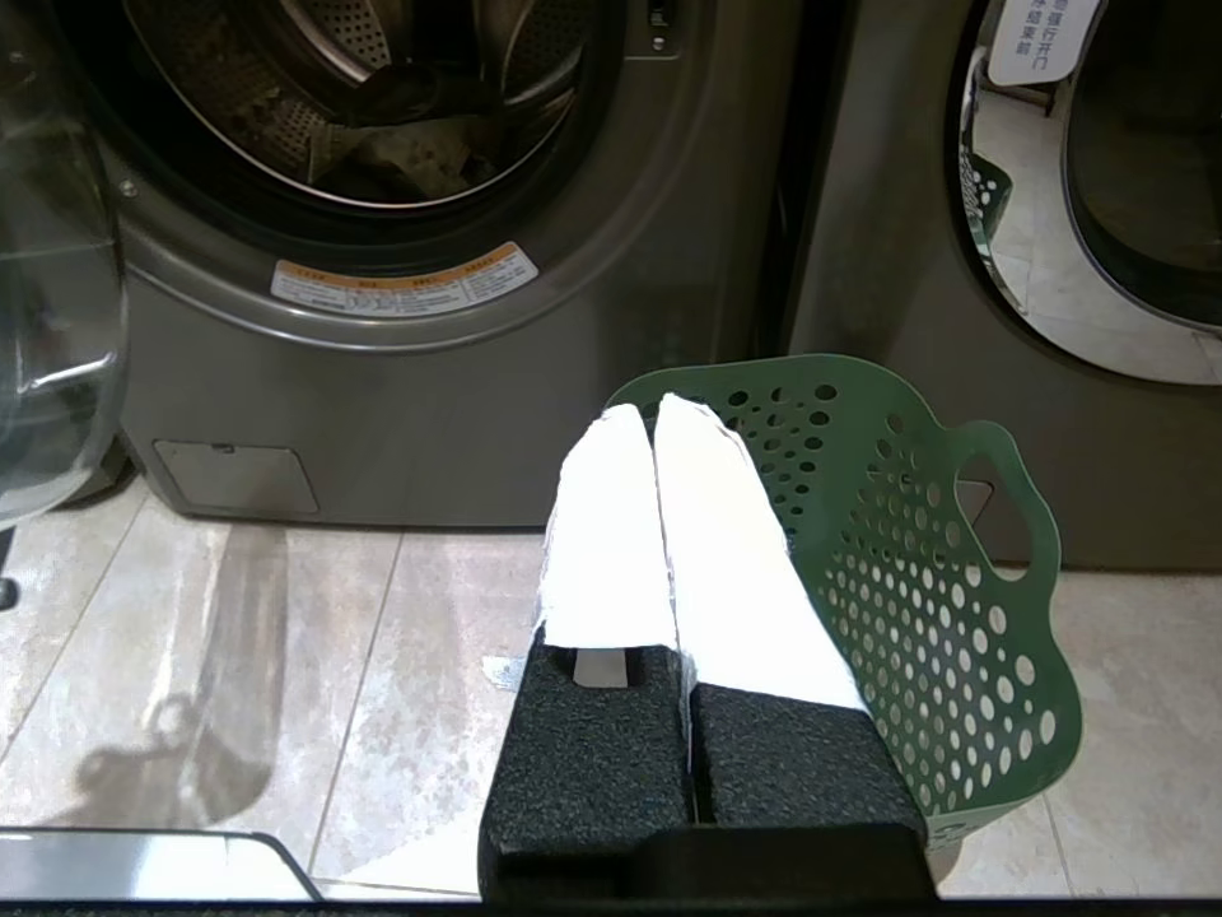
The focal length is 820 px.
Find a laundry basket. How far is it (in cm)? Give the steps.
Pixel: (938, 625)
Edges: (767, 359), (1063, 770)
Apparent size = √((1063 − 767)² + (770 − 359)²) = 506 px
True size ≈ 38.1 cm
Depth = focal length × true size ÷ apparent size = 820 × 38.1 ÷ 506 = 61.7 cm
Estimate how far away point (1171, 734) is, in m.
0.815
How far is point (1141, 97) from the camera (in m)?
0.545
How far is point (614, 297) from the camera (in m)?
0.735
